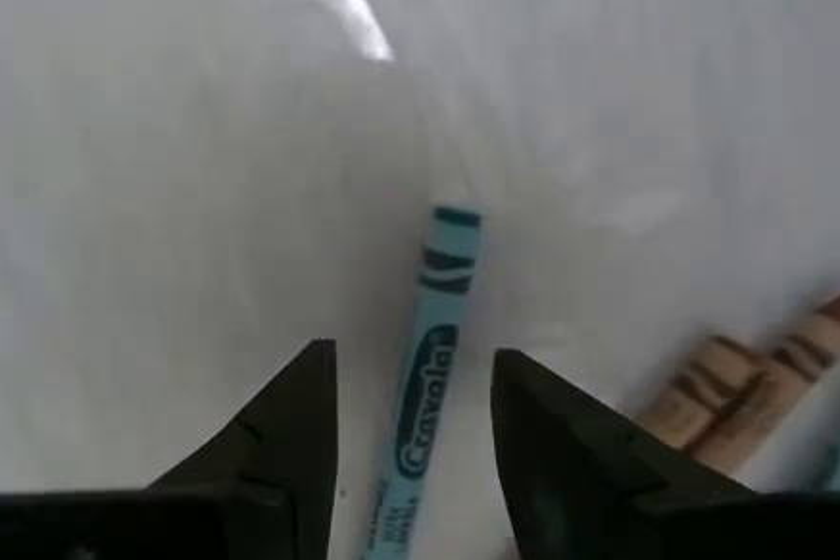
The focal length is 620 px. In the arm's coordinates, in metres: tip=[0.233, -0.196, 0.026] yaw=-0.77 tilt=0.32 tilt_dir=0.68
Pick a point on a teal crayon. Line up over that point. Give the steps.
Teal crayon: at (423, 383)
Going straight down, the gripper lands at: (418, 371)
Error right in the image ≈ 0.001 m
Error up in the image ≈ -0.003 m
Image right, in the arm's axes = (cos(yaw), sin(yaw)) = (cos(-0.77), sin(-0.77)) = (0.718, -0.696)
Image up, in the arm's axes = (-sin(yaw), cos(yaw)) = (0.696, 0.718)
Move = error right × image right + error up × image up = 0.001 × (0.718, -0.696) + (-0.003) × (0.696, 0.718) = (-0.001, -0.003) m
Goal = tip + move = (0.233, -0.196) + (-0.001, -0.003) = (0.232, -0.199) m
Distance to move = √((-0.001)² + (-0.003)²) = 0.003 m
Lined up before moving (within 0.02 m)? 0.003 < 0.02, so yes
